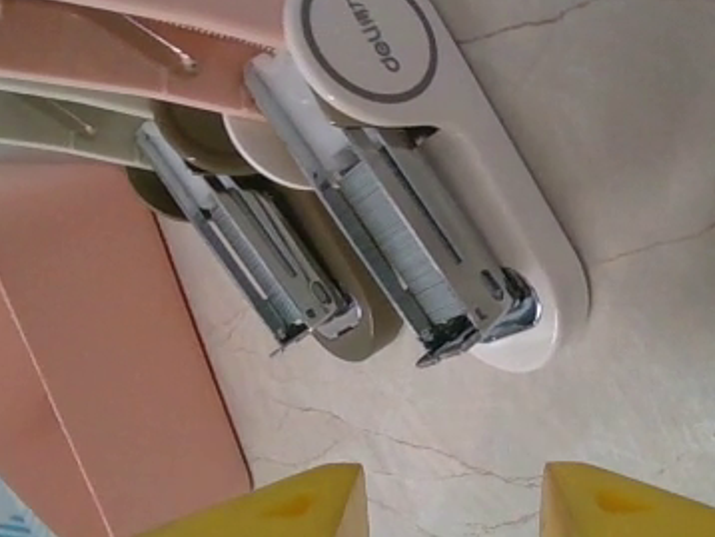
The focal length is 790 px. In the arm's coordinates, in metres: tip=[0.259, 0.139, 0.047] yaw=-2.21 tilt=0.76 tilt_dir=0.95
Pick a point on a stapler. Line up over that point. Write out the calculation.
Stapler: at (294, 106)
Where the gripper would land: (623, 357)
Error right in the picture ≈ -0.047 m
Error up in the picture ≈ 0.035 m
Picture right, in the arm's axes = (cos(yaw), sin(yaw)) = (cos(-2.21), sin(-2.21)) = (-0.597, -0.803)
Picture up, in the arm's axes = (-sin(yaw), cos(yaw)) = (0.803, -0.597)
Move = error right · picture right + error up · picture up = -0.047 · (-0.597, -0.803) + 0.035 · (0.803, -0.597) = (0.056, 0.017) m
Goal = tip + move = (0.259, 0.139) + (0.056, 0.017) = (0.315, 0.156) m
Distance to move = √(0.056² + 0.017²) = 0.059 m
Lined up already (within 0.02 m)? 0.059 ≥ 0.02, so no
